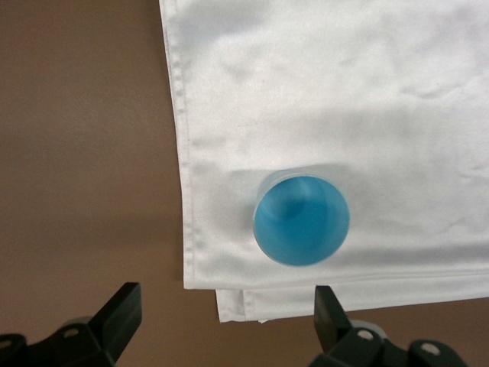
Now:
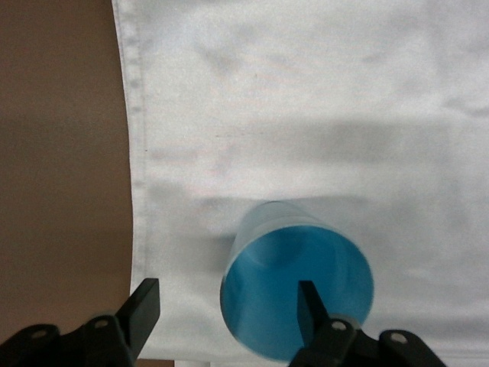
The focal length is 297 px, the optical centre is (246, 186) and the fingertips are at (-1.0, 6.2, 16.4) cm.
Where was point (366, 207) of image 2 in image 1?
[349, 170]
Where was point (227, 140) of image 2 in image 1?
[246, 128]
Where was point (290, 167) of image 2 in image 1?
[292, 145]
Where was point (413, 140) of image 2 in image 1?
[380, 119]
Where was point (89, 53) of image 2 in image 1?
[145, 75]
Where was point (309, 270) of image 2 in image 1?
[309, 219]
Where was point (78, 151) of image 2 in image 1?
[139, 144]
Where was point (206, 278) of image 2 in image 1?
[237, 229]
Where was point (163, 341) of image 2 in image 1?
[209, 275]
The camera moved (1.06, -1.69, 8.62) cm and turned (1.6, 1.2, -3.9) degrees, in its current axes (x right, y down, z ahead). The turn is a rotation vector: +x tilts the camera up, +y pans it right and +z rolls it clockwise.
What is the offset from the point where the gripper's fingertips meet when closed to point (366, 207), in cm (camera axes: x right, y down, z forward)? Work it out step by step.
In image 1: (349, 170)
Lens distortion: small
With the camera's turn undone = (349, 170) rotated by (-1.6, -1.2, 3.9) degrees = (343, 185)
Shift in x = 343 − 366 = -23 px
Pixels from centre = 343 − 246 = 97 px
Depth = (focal length × move right − pixels from centre × move ahead) / shift = (297 × 1.06 − 97 × 8.62) / (-23) = (314.82 − 836.14) / (-23) = -521.32 / (-23) = 22.7 cm
Right of the camera = (x − centre x) × depth / focal length = (366 − 246) × 22.7 / 297 = 9.2 cm
Down from the camera = (y − centre y) × depth / focal length = (207 − 186) × 22.7 / 297 = 1.6 cm
From the fingertips = (right, down, depth) − fingertips = (9.2, 1.6, 22.7) − (-1.0, 6.2, 16.4) = (10.2, -4.6, 6.3) cm
Between the fingers? no
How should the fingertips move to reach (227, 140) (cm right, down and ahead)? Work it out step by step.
In image 1: (246, 128)
Lens distortion: small, but the parallax is too slight for a reliable depth
Estimated depth ≈ 21.1 cm
Right of the camera = (x − centre x) × depth / focal length = (227 − 246) × 21.1 / 297 = -1.3 cm
Down from the camera = (y − centre y) × depth / focal length = (140 − 186) × 21.1 / 297 = -3.3 cm
From the fingertips = (right, down, depth) − fingertips = (-1.3, -3.3, 21.1) − (-1.0, 6.2, 16.4) = (-0.3, -9.5, 4.7) cm
Between the fingers? no
